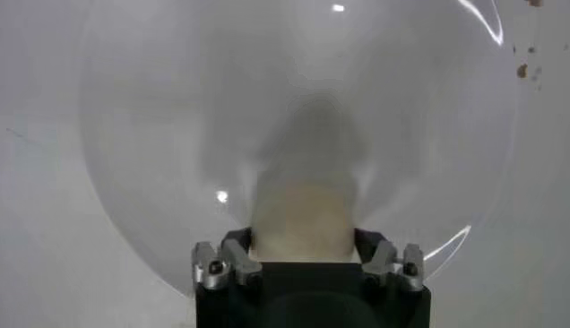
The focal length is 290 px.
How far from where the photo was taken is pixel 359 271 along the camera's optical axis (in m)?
0.156

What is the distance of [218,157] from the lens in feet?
0.763

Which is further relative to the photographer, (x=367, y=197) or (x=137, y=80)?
(x=367, y=197)

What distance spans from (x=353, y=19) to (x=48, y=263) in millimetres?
309

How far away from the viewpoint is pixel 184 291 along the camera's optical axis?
239mm

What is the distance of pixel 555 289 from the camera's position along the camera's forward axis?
26.2cm

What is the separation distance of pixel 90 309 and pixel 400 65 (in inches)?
12.59

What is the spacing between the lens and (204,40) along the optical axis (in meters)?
0.222

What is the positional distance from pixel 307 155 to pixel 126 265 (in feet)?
0.565

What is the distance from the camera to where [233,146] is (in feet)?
0.764

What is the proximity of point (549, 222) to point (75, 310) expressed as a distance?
413mm

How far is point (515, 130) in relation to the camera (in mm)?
245

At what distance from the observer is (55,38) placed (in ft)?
0.723

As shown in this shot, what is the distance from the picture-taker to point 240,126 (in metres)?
0.232

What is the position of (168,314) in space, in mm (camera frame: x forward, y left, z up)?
(245, 98, -125)

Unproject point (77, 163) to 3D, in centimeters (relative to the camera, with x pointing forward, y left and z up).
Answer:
(22.9, 16.2, 0.0)

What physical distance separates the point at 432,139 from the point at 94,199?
0.911ft

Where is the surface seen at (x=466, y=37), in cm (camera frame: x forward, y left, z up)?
(22.8, -14.3, 10.0)

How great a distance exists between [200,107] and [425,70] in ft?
0.595

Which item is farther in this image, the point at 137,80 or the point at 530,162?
the point at 530,162
